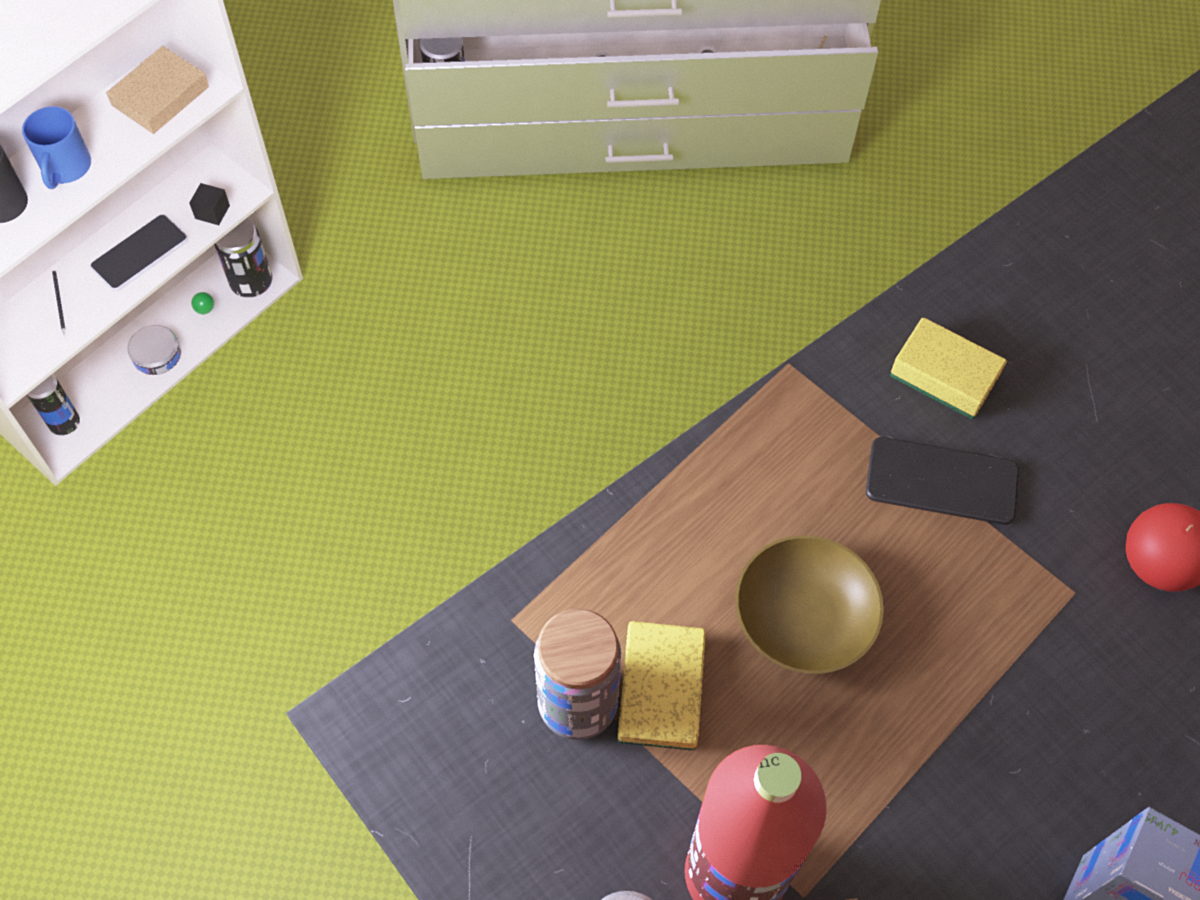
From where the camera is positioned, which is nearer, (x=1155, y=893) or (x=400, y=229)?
(x=1155, y=893)

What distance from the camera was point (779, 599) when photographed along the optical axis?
1.40 meters

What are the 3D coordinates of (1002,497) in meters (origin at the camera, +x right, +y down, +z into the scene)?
(0.393, 0.046, 1.444)

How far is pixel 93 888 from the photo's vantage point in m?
2.14

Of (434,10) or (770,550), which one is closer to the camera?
(770,550)

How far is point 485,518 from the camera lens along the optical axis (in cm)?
242.7

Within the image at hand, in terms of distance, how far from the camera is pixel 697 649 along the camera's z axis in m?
1.35

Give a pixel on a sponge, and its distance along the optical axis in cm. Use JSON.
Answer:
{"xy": [947, 368], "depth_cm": 148.3}

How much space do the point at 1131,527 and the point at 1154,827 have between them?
13.72 inches

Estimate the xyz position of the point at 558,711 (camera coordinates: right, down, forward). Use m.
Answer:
(-0.036, 0.224, 1.268)

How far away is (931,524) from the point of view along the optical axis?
1.44 metres

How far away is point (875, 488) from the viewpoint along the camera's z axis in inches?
56.95

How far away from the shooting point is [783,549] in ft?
4.59

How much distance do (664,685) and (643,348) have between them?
1.31 m

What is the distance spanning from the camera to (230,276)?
255.7 centimetres

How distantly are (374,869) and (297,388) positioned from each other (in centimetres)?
83.3

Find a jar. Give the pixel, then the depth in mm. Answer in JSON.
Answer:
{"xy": [577, 673], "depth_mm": 1205}

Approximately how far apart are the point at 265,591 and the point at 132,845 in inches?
16.94

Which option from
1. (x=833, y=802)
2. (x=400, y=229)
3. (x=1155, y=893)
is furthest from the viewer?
(x=400, y=229)
